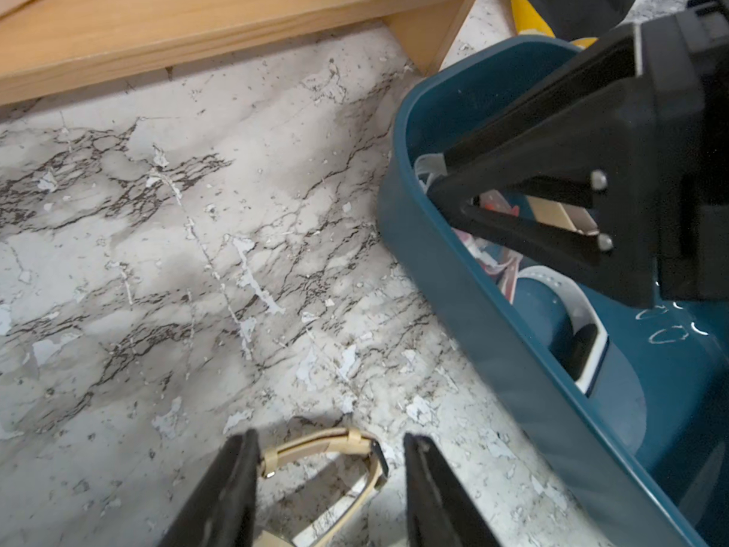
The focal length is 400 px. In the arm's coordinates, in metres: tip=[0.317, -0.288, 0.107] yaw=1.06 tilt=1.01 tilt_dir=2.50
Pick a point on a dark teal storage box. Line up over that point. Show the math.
Dark teal storage box: at (723, 453)
Spot straight below the gripper: (285, 462)
Error right in the image ≈ 0.234 m
Error up in the image ≈ 0.005 m
Image right, in the arm's axes = (cos(yaw), sin(yaw)) = (cos(1.06), sin(1.06)) = (0.489, 0.872)
Image up, in the arm's axes = (-sin(yaw), cos(yaw)) = (-0.872, 0.489)
Move = error right × image right + error up × image up = 0.234 × (0.489, 0.872) + 0.005 × (-0.872, 0.489) = (0.110, 0.206) m
Target = tip + move = (0.317, -0.288) + (0.110, 0.206) = (0.427, -0.082) m
Distance to move = √(0.110² + 0.206²) = 0.234 m
Already lined up (within 0.02 m)? 0.234 ≥ 0.02, so no
